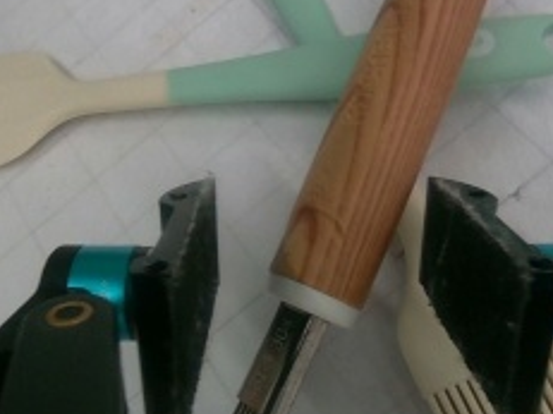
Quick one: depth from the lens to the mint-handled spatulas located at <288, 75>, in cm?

~13.2 centimetres.

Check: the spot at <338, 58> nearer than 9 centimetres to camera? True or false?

False.

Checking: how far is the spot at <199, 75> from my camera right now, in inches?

~5.5 inches.

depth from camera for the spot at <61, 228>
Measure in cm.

~15.2 centimetres.

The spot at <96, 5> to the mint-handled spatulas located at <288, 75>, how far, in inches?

~3.2 inches.

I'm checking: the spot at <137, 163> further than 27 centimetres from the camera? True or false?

False.

